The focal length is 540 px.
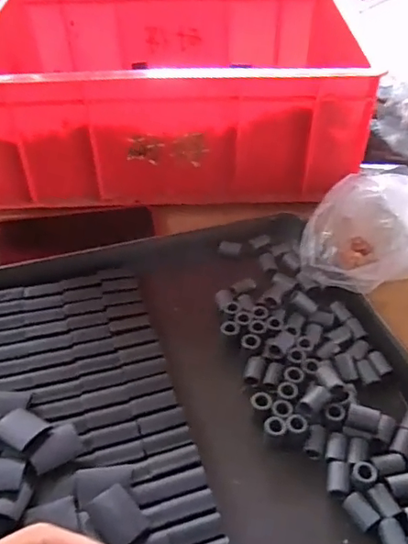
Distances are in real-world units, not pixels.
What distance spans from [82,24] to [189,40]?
0.467 ft

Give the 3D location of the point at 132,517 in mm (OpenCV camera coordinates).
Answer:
(-42, 144, 321)

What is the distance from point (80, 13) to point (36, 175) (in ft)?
0.96

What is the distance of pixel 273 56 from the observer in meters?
0.73

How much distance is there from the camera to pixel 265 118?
1.636ft

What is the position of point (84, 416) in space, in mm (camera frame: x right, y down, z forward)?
(-81, 98, 371)

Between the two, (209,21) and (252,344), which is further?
(209,21)

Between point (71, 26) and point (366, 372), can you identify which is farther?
point (71, 26)

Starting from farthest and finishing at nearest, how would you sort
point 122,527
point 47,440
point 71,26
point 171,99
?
1. point 71,26
2. point 171,99
3. point 47,440
4. point 122,527

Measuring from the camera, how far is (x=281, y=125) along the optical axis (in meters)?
0.51

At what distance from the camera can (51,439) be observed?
349 millimetres

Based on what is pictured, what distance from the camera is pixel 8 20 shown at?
26.54 inches

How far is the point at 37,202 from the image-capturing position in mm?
564

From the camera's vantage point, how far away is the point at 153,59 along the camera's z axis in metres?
0.75

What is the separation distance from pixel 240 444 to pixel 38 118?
13.36 inches

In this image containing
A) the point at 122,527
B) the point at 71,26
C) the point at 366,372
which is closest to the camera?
the point at 122,527

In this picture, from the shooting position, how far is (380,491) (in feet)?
1.10

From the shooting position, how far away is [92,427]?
365 mm

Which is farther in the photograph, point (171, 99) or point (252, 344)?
point (171, 99)

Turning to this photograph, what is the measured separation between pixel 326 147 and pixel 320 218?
10.7 centimetres

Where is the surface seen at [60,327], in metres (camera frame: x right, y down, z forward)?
(-0.114, 0.044, 0.434)

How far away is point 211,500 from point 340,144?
0.35m

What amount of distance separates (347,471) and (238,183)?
313mm
